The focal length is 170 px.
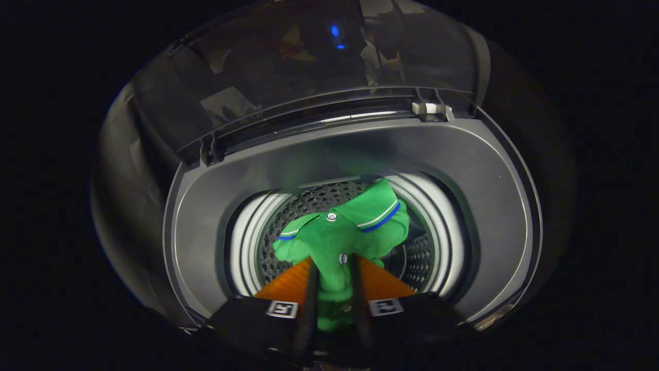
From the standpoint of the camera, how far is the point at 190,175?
0.134 metres

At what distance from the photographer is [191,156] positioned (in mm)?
144
